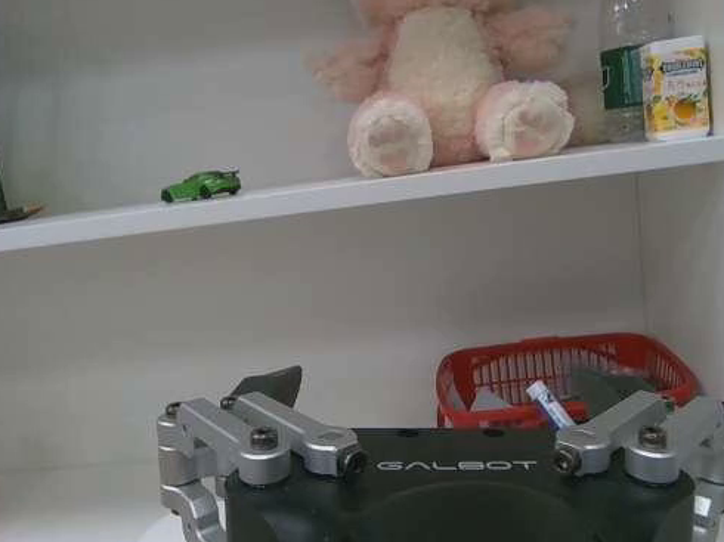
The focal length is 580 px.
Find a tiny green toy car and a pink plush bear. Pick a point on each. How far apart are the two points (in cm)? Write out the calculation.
Tiny green toy car: at (201, 186), depth ≈ 52.8 cm
Pink plush bear: at (445, 30), depth ≈ 53.7 cm
Difference across the image ≈ 26.6 cm
Depth difference = 53.7 - 52.8 = 0.9 cm
Straight-line distance = √(difference across the image² + depth difference²) = √(26.6² + 0.9²) = 26.6 cm
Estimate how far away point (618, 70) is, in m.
0.52
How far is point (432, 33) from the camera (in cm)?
53.8
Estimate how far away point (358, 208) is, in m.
0.70
